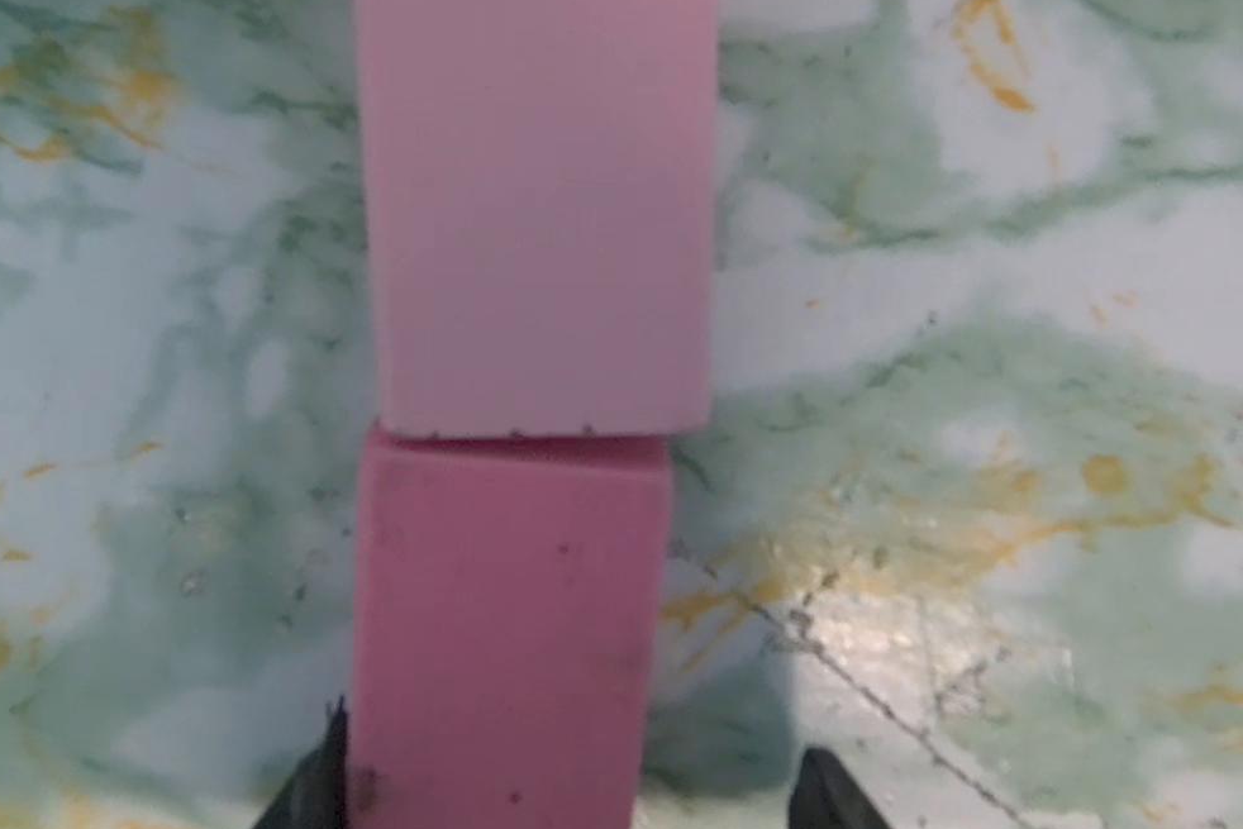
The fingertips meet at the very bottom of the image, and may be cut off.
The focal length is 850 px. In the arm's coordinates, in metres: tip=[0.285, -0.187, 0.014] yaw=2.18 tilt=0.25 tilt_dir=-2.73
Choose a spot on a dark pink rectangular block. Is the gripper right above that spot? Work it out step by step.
Dark pink rectangular block: at (505, 729)
Spot straight below the gripper: (556, 795)
Error right in the image ≈ -0.005 m
Error up in the image ≈ 0.017 m
Image right, in the arm's axes = (cos(yaw), sin(yaw)) = (cos(2.18), sin(2.18)) = (-0.572, 0.820)
Image up, in the arm's axes = (-sin(yaw), cos(yaw)) = (-0.820, -0.572)
Move = error right × image right + error up × image up = -0.005 × (-0.572, 0.820) + 0.017 × (-0.820, -0.572) = (-0.011, -0.014) m
Goal = tip + move = (0.285, -0.187) + (-0.011, -0.014) = (0.274, -0.201) m
Distance to move = √((-0.011)² + (-0.014)²) = 0.018 m
Lined up (within 0.02 m)? 0.018 < 0.02, so yes
